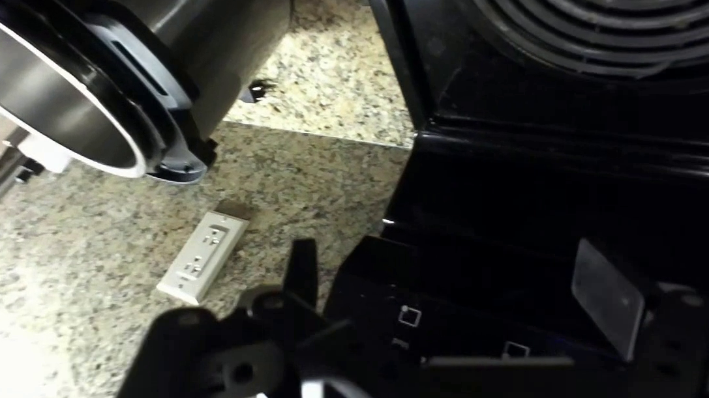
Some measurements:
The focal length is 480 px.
Q1. the camera and the surface at x=192, y=356 less than 0.04 meters apart?
[A] Yes [B] No
A1. [B]

Q2. Estimate the camera's range to the surface at x=230, y=210.
[A] 0.616 meters [B] 1.300 meters
A2. [A]

Q3. What is the distance between the surface at x=702, y=377 and the surface at x=252, y=284, measured point to point?
[A] 3.087 meters [B] 1.677 meters [C] 0.911 meters [D] 0.495 meters
A3. [D]

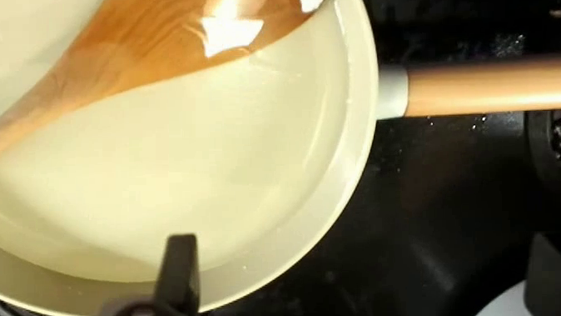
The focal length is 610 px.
Q4. the camera and the surface at x=39, y=203 less than 0.2 meters apart?
[A] No [B] Yes
A4. [A]

Q5. Estimate the camera's range to the surface at x=42, y=278.
[A] 0.833 meters [B] 0.411 meters
A5. [B]

Q6. What is the distance between the surface at x=209, y=3 and the surface at x=174, y=67, measured point to point?
[A] 0.027 meters [B] 0.061 meters [C] 0.041 meters [D] 0.018 meters
A6. [C]

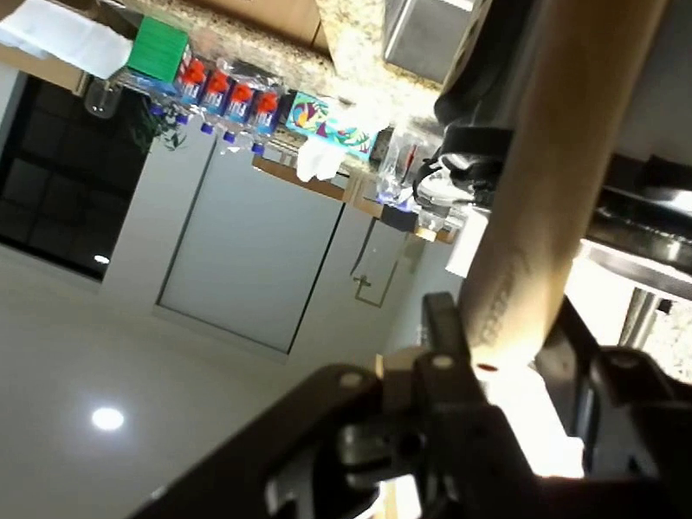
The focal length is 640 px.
Q7. the camera and the surface at x=532, y=331 less than 0.3 meters apart?
[A] No [B] Yes
A7. [B]

Q8. Estimate the camera's range to the surface at x=18, y=107.
[A] 5.173 meters [B] 8.157 meters
A8. [A]

Q9. What is the distance between the surface at x=111, y=44 and the surface at x=532, y=331, measured point to point?
[A] 4.716 meters [B] 9.085 meters
A9. [A]

